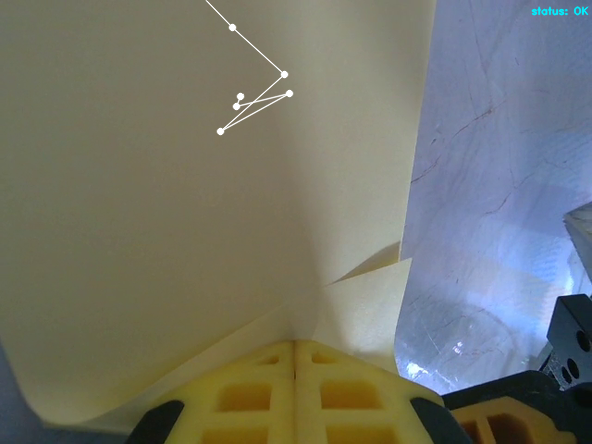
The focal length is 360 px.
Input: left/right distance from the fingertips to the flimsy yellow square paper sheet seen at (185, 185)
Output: left 0.7 inches
